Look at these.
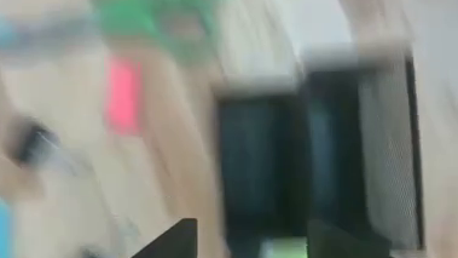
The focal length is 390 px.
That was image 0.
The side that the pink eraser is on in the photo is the left.
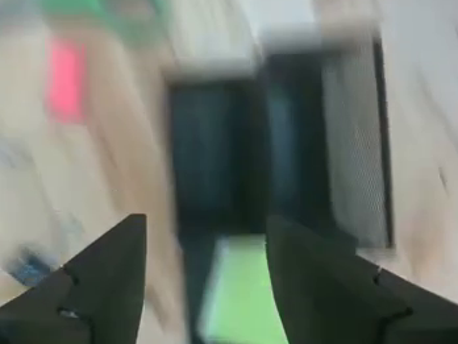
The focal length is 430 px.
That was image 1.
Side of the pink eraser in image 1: left.
